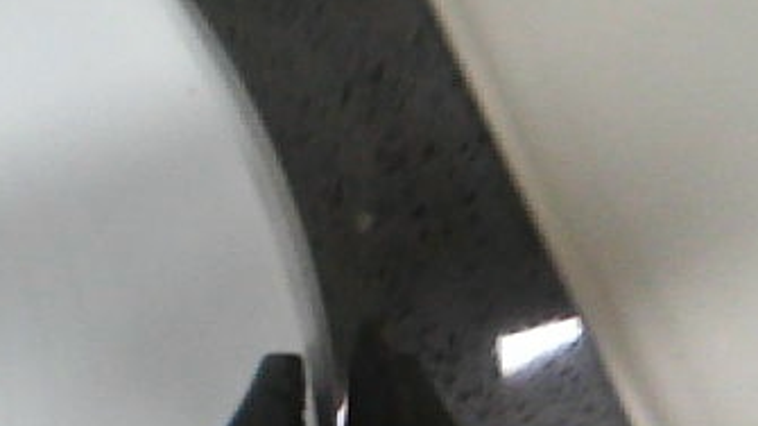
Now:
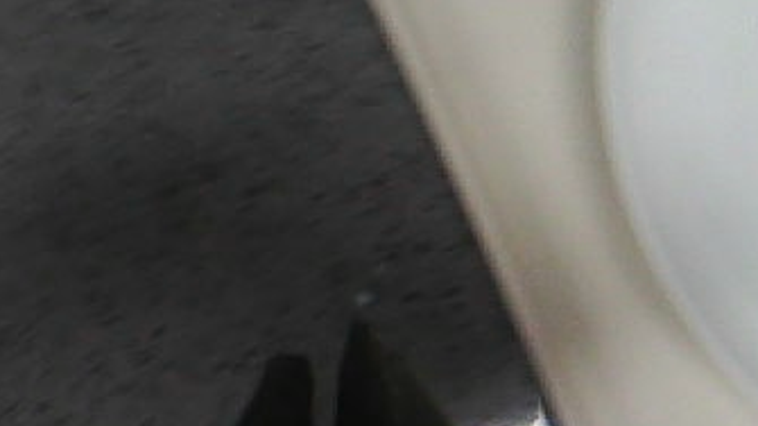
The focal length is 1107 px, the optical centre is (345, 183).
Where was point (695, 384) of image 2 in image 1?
[754, 287]
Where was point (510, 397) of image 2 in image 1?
[539, 315]
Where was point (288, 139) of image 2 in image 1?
[266, 40]
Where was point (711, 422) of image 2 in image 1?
out of view
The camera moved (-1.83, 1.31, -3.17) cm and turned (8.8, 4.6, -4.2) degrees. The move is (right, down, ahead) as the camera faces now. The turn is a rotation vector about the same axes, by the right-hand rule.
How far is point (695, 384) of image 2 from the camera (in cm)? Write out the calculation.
In image 1: (754, 287)
Lens distortion: small
Without the rotation = (754, 287) rotated by (-8.8, -4.6, 4.2) degrees = (651, 484)
Parallax in y = 484 - 384 = 100 px
Pixels from centre = 484 - 183 = 301 px
Depth = (focal length * move down - pixels from centre * move ahead) / parallax = (1107 * 1.31 - 301 * (-3.17)) / 100 = (1450.17 - (-954.17)) / 100 = 2404.34 / 100 = 24.0 cm
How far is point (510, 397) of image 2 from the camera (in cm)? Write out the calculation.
In image 1: (539, 315)
Lens distortion: small
Without the rotation = (539, 315) rotated by (-8.8, -4.6, 4.2) degrees = (436, 501)
Parallax in y = 501 - 397 = 104 px
Pixels from centre = 501 - 183 = 318 px
Depth = (focal length * move down - pixels from centre * move ahead) / parallax = (1107 * 1.31 - 318 * (-3.17)) / 104 = (1450.17 - (-1008.06)) / 104 = 2458.23 / 104 = 23.6 cm
